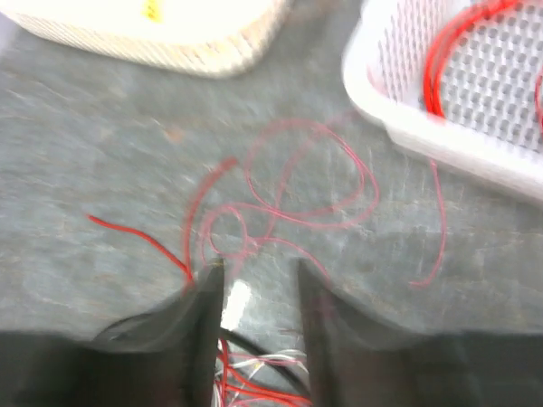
Measure the sideways offset of the white basket seen at (485, 108) from the jaws. [mm] 186 to the right
Tool tip moves 80 mm along its heading. Still short of the white basket seen at (485, 108) afterwards? (yes/no) Yes
